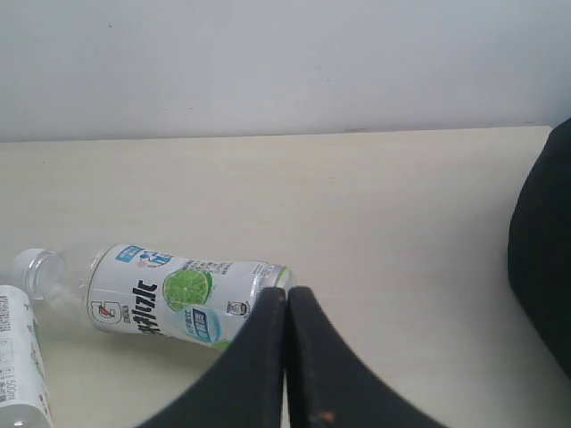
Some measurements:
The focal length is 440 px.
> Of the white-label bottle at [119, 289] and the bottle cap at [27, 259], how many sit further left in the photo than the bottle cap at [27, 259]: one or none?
none
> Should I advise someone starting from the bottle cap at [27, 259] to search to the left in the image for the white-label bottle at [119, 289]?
no
